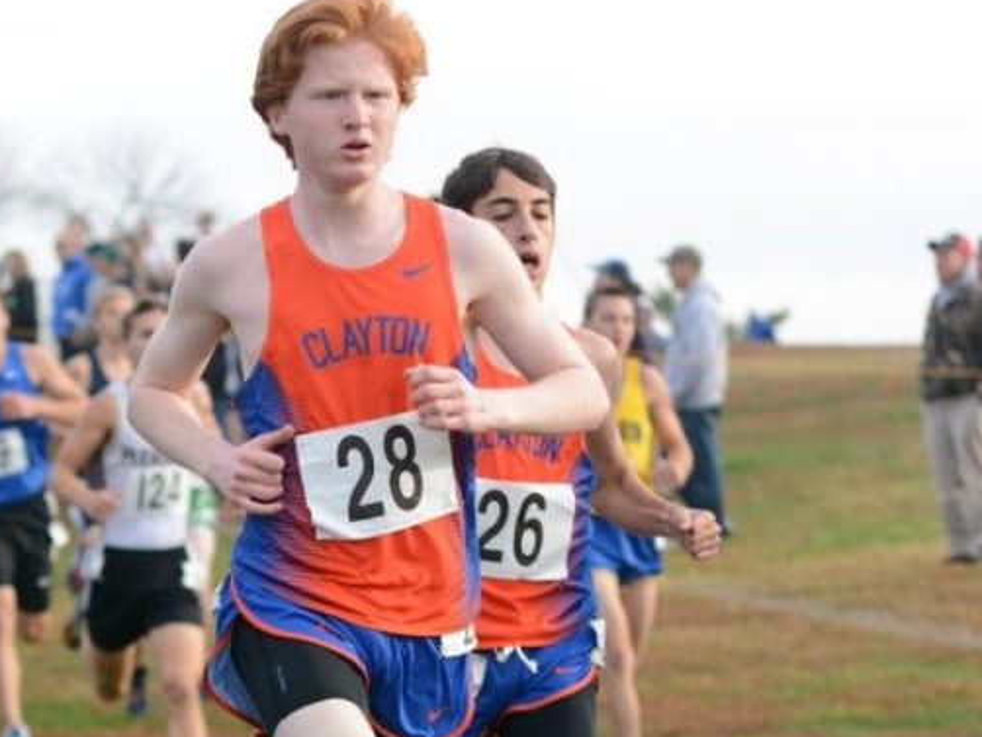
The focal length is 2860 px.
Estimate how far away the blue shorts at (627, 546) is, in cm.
1192.2
